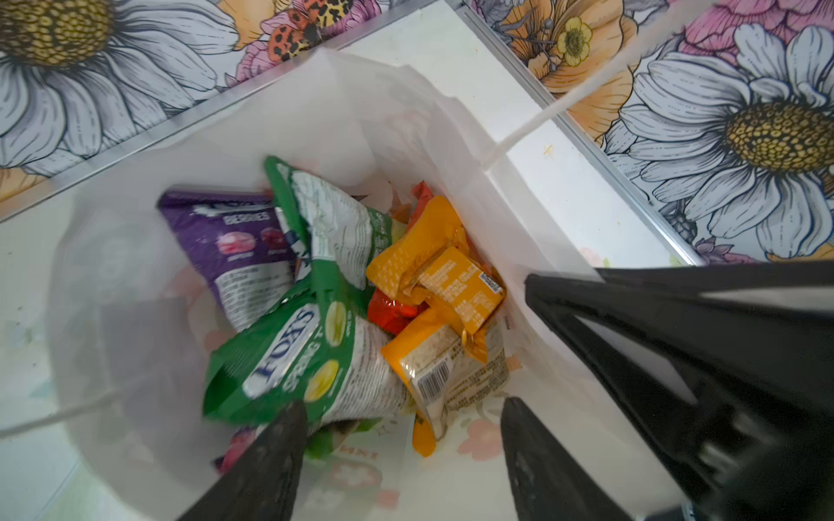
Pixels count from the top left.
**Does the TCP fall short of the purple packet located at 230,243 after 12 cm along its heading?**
no

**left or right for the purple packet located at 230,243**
It's left for the purple packet located at 230,243.

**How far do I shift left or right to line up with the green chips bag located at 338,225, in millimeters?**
I'd say 35 mm to the left.

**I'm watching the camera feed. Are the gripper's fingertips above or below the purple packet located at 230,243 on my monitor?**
In the image, the gripper's fingertips are below the purple packet located at 230,243.

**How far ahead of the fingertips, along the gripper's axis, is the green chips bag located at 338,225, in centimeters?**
It's 8.8 cm.

